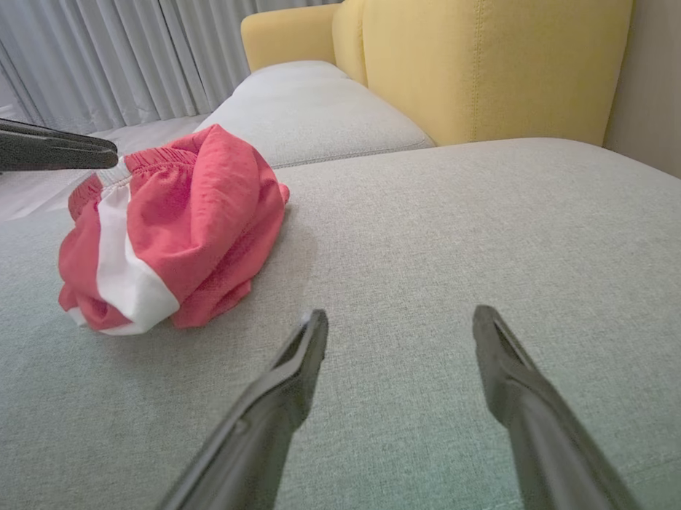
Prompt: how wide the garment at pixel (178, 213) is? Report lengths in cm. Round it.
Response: 16 cm wide.

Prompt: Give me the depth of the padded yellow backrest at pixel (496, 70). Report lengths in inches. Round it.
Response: Around 23 in.

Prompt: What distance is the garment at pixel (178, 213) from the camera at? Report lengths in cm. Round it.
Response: The camera is 21 cm from the garment at pixel (178, 213).

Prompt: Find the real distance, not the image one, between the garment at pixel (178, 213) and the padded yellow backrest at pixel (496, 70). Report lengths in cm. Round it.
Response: Looks like 59 cm.

